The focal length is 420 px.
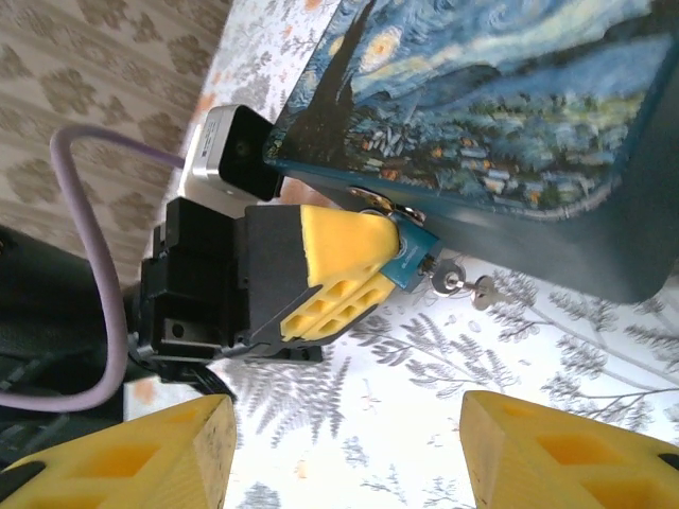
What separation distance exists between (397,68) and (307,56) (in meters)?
0.28

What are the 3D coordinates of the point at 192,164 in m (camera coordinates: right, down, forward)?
(-0.076, -0.045, 0.209)

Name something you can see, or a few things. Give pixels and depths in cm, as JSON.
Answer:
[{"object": "painted blue-and-yellow box", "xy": [499, 94], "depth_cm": 12.1}, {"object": "small silver key", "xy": [447, 279], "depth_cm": 15.9}, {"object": "tiny teal padlock", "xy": [410, 262], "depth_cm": 16.0}]

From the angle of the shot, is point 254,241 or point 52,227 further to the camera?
point 52,227

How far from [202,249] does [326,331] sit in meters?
0.07

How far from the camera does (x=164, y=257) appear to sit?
0.561 ft

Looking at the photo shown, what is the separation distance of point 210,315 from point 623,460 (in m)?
0.16

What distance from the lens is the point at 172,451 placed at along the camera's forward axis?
6.6 cm

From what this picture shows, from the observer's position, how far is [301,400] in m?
0.28

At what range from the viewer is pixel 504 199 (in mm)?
108

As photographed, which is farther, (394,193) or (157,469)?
(394,193)

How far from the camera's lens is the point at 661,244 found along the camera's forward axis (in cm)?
12.7

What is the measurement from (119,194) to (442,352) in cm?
63.9

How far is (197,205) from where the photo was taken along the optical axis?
185 mm

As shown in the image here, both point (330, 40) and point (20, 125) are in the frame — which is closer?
point (330, 40)

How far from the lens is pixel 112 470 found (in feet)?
0.23

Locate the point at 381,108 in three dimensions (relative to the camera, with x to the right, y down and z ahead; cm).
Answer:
(1.5, -5.6, 15.9)

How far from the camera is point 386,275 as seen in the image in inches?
6.54
